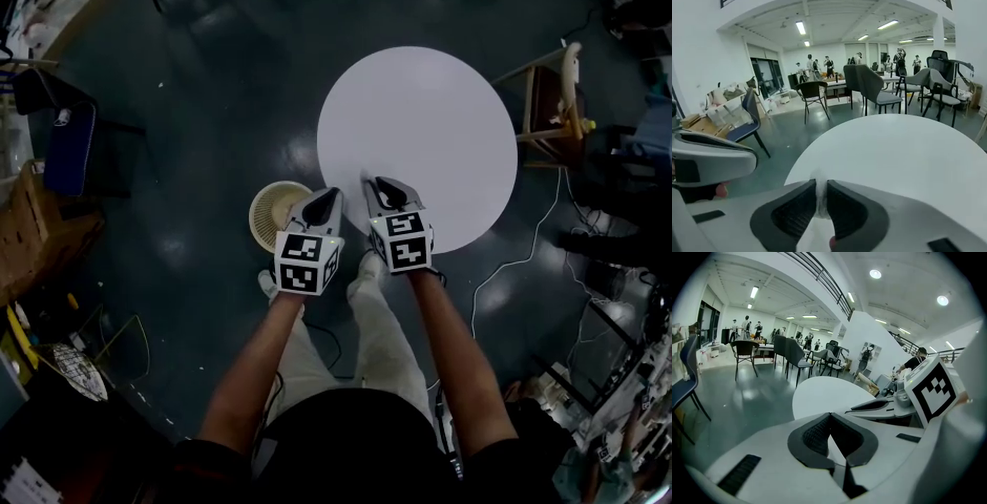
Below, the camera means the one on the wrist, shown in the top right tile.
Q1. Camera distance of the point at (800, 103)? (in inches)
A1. It's about 146.7 inches away.

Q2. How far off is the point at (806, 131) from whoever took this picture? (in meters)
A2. 1.659 meters from the camera.

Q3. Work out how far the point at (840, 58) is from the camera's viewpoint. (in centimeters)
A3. Approximately 587.0 centimeters.

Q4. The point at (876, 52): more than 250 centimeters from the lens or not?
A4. Yes.

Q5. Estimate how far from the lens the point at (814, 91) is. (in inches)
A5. About 63.2 inches.

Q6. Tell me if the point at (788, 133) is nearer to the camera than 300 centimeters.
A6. Yes.

